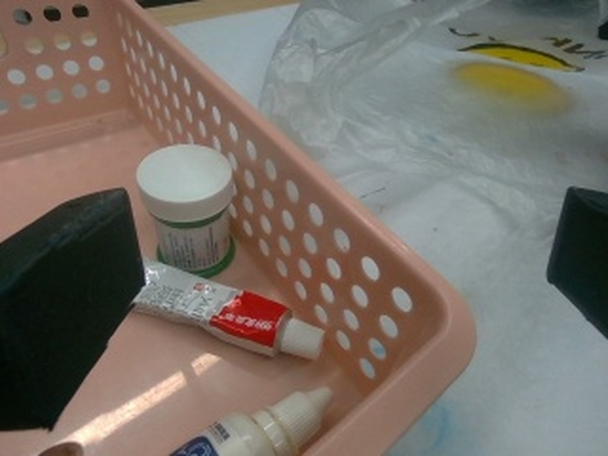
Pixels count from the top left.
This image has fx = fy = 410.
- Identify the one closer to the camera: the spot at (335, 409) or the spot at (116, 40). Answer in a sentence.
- Pretty sure it's the spot at (335, 409).
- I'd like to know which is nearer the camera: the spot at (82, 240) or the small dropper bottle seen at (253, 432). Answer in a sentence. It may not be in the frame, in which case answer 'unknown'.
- It looks like the spot at (82, 240) is nearer.
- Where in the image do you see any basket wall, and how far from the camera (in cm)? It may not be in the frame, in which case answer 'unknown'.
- (341, 276), 15.6 centimeters
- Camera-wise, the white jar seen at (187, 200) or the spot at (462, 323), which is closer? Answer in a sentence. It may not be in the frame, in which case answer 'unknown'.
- The spot at (462, 323) is nearer the lens.
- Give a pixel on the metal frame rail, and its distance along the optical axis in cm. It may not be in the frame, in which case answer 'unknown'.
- unknown
